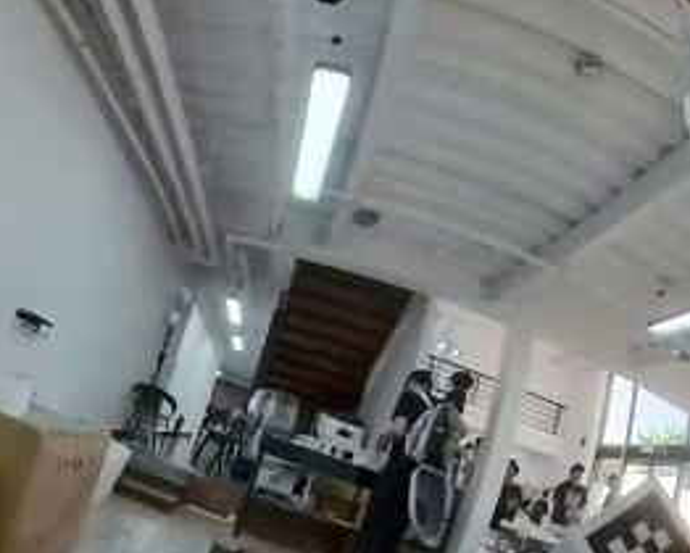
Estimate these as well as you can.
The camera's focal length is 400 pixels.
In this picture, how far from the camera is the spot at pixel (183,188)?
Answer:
3.174 meters
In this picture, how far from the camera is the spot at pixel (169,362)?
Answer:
4.548 meters
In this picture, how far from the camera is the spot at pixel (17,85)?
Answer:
1.427 meters
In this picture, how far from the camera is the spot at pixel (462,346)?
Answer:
4.624 meters
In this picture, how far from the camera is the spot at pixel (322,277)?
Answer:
4.537 meters
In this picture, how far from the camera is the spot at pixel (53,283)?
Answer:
1.973 meters
